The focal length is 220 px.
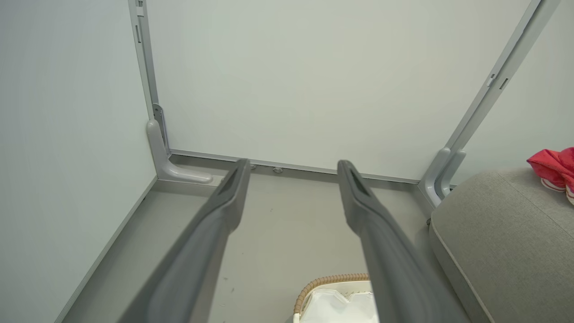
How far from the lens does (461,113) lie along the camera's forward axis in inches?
27.92

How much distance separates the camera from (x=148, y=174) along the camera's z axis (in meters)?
0.594

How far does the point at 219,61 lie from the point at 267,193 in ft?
1.417

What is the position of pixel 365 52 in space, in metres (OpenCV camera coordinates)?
(0.216, -0.332, 0.605)

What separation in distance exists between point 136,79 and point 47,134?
0.894 feet

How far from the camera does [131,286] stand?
0.446m

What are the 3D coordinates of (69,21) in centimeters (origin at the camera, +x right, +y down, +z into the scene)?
(-32.3, -22.1, 29.9)

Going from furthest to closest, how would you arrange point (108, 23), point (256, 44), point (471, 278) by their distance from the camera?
point (256, 44)
point (471, 278)
point (108, 23)

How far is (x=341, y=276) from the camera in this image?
1.340 feet

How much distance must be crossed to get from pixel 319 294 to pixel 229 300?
0.686 ft

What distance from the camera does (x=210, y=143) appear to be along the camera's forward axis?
78.7 cm

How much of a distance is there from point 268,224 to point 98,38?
557 millimetres

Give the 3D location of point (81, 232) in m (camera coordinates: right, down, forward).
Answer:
(-0.355, 0.105, 0.362)

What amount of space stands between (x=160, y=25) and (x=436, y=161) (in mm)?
980

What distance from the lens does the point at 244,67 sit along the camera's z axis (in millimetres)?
633

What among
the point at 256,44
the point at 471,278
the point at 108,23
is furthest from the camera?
the point at 256,44

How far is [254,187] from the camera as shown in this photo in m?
0.770

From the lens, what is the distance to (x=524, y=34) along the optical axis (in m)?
0.572

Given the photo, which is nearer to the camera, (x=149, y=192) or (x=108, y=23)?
(x=108, y=23)

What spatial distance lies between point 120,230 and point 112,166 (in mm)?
152

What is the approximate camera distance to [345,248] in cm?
62.7

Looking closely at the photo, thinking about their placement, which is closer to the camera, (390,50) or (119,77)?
(119,77)

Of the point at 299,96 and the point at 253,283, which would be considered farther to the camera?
the point at 299,96
